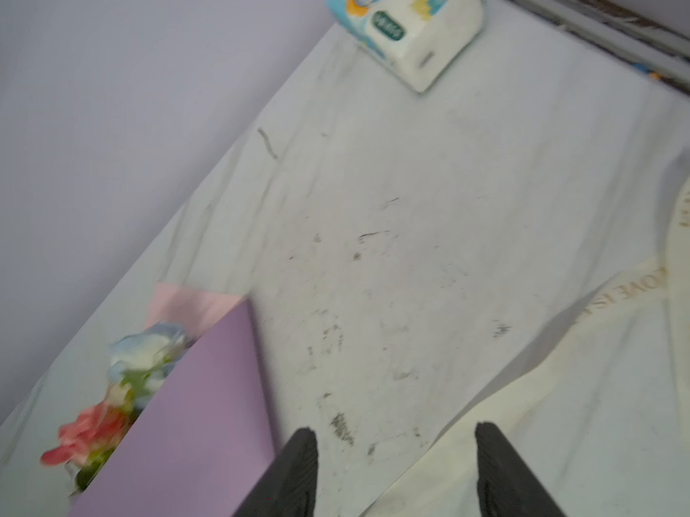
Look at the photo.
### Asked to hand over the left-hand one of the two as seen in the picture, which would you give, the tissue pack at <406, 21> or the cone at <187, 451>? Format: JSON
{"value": "the cone"}

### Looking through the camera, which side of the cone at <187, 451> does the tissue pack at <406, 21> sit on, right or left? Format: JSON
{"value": "right"}

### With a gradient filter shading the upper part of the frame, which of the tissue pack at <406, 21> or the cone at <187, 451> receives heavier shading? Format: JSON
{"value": "the tissue pack"}

